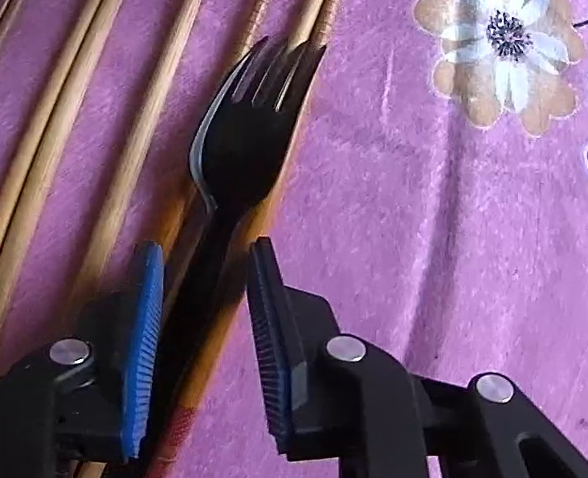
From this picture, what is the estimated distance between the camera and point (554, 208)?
0.140m

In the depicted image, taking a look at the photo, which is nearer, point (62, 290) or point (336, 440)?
point (336, 440)

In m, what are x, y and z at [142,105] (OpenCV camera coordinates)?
(-0.044, -0.039, 0.136)

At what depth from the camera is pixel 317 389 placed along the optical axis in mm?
82

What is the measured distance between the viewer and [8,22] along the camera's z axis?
137 millimetres

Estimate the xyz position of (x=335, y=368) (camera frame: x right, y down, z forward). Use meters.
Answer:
(0.008, 0.022, 0.083)

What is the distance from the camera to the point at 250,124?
5.08 inches

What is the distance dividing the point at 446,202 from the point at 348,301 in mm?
40

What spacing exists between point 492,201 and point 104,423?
0.386 feet

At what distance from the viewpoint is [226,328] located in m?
0.137

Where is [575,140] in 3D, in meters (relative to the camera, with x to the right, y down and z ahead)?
(0.093, -0.026, 0.140)

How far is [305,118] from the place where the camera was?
0.139m

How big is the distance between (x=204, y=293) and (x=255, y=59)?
68 mm

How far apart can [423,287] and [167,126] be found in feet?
0.288

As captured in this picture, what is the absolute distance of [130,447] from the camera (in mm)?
69

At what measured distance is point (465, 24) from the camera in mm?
139

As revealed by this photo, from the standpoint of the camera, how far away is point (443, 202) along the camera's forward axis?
14.0 cm

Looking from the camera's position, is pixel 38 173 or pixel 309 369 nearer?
pixel 309 369

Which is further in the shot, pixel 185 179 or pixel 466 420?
pixel 185 179

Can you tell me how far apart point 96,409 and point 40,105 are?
0.350 ft

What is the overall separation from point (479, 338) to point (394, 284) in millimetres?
32
